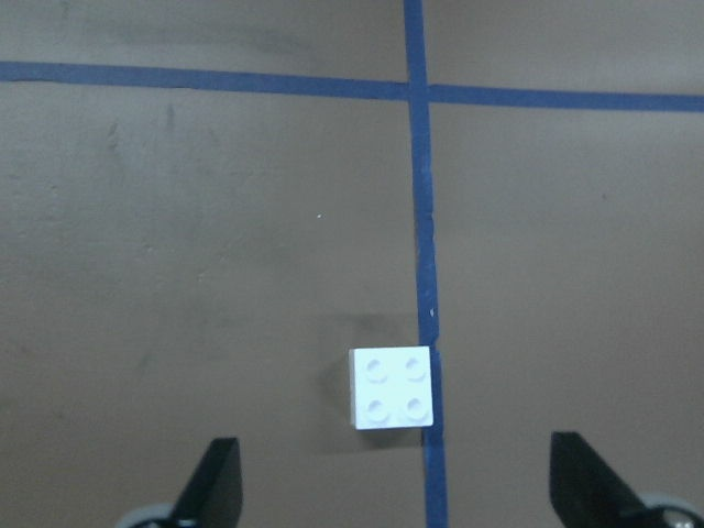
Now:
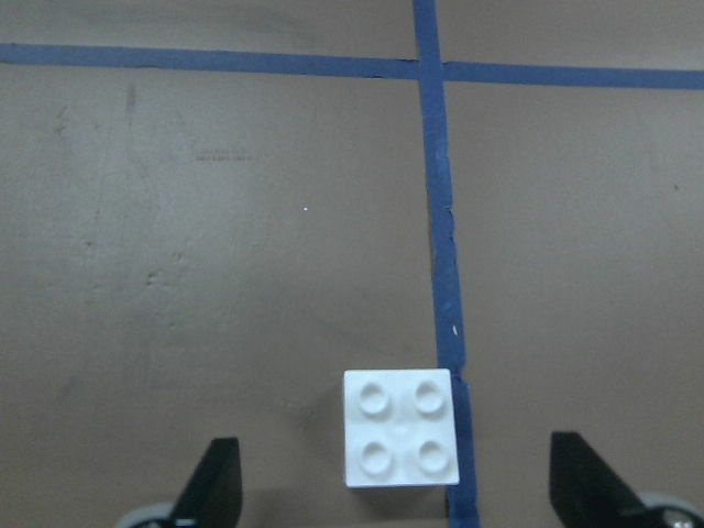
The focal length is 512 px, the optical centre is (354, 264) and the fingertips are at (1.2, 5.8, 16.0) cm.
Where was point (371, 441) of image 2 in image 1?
[374, 399]
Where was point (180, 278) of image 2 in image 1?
[223, 274]
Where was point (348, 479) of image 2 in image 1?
[357, 424]
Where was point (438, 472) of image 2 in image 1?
[419, 418]
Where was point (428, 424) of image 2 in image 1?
[413, 386]
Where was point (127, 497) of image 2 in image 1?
[197, 440]
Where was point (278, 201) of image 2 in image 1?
[297, 210]
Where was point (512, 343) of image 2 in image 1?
[473, 321]
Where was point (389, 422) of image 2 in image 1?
[386, 386]
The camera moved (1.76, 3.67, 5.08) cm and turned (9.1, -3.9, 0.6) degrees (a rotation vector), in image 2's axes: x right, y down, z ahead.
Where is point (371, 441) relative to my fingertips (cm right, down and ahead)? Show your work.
Same point in image 1: (374, 399)
Lens distortion: small
Without the rotation = (374, 399) rotated by (-9.1, 3.9, -0.6) degrees = (413, 491)
Disparity in y = 491 − 441 = 50 px
Pixels from centre = 491 − 264 = 227 px
Depth = (focal length × move down − pixels from centre × move ahead) / disparity = (512 × 3.67 − 227 × 5.08) / 50 = (1879.04 − 1153.16) / 50 = 725.88 / 50 = 14.5 cm
Right of the camera = (x − centre x) × depth / focal length = (371 − 354) × 14.5 / 512 = 0.5 cm
Down from the camera = (y − centre y) × depth / focal length = (441 − 264) × 14.5 / 512 = 5.0 cm
Offset = (right, down, depth) − fingertips = (0.5, 5.0, 14.5) − (1.2, 5.8, 16.0) = (-0.7, -0.8, -1.5) cm
Between the fingers? yes
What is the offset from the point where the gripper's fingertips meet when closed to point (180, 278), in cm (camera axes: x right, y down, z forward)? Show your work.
Same point in image 1: (223, 274)
Lens distortion: small
Without the rotation = (223, 274) rotated by (-9.1, 3.9, -0.6) degrees = (258, 357)
Disparity in y = 357 − 278 = 79 px
Pixels from centre = 357 − 264 = 93 px
Depth = (focal length × move down − pixels from centre × move ahead) / disparity = (512 × 3.67 − 93 × 5.08) / 79 = (1879.04 − 472.44) / 79 = 1406.6 / 79 = 17.8 cm
Right of the camera = (x − centre x) × depth / focal length = (180 − 354) × 17.8 / 512 = -6.0 cm
Down from the camera = (y − centre y) × depth / focal length = (278 − 264) × 17.8 / 512 = 0.5 cm
Offset = (right, down, depth) − fingertips = (-6.0, 0.5, 17.8) − (1.2, 5.8, 16.0) = (-7.2, -5.3, 1.8) cm
Between the fingers? no
